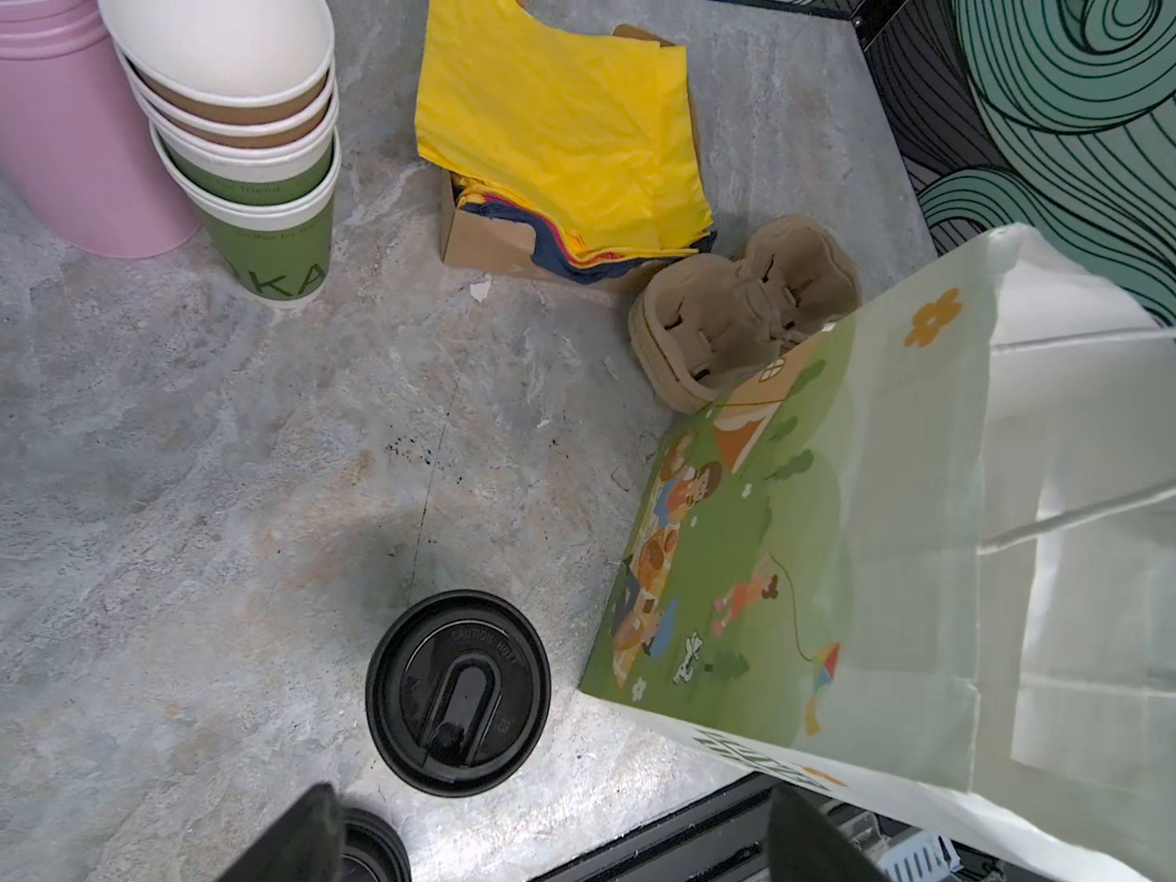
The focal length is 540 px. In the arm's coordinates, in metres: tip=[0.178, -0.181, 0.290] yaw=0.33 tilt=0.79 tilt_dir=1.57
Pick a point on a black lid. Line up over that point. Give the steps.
Black lid: at (459, 686)
Spot straight below the gripper: (440, 708)
Offset right in the picture: about 0.008 m
Offset up in the picture: about 0.009 m
Picture right, in the arm's axes = (cos(yaw), sin(yaw)) = (cos(0.33), sin(0.33)) = (0.946, 0.324)
Picture up, in the arm's axes = (-sin(yaw), cos(yaw)) = (-0.324, 0.946)
Move = offset right * picture right + offset up * picture up = 0.008 * (0.946, 0.324) + 0.009 * (-0.324, 0.946) = (0.005, 0.011) m
Target = tip + move = (0.178, -0.181) + (0.005, 0.011) = (0.183, -0.170) m
Length of the move = sqrt(0.005^2 + 0.011^2) = 0.012 m
Lined up before the move (within 0.02 m)? 0.012 < 0.02, so yes
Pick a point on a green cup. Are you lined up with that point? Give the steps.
Green cup: at (271, 239)
Spot straight below the gripper: (440, 708)
Offset right in the picture: about -0.102 m
Offset up in the picture: about 0.230 m
Picture right, in the arm's axes = (cos(yaw), sin(yaw)) = (cos(0.33), sin(0.33)) = (0.946, 0.324)
Picture up, in the arm's axes = (-sin(yaw), cos(yaw)) = (-0.324, 0.946)
Move = offset right * picture right + offset up * picture up = -0.102 * (0.946, 0.324) + 0.230 * (-0.324, 0.946) = (-0.171, 0.185) m
Target = tip + move = (0.178, -0.181) + (-0.171, 0.185) = (0.007, 0.004) m
Length of the move = sqrt((-0.171)^2 + 0.185^2) = 0.252 m
Lined up (within 0.02 m)? 0.252 >= 0.02, so no
